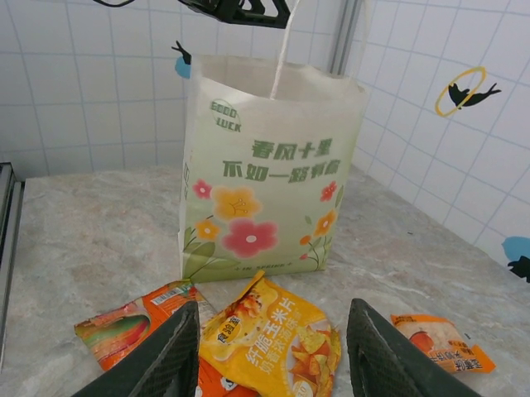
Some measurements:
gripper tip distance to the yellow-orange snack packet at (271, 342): 0.267 m
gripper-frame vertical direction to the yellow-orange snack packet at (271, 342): down
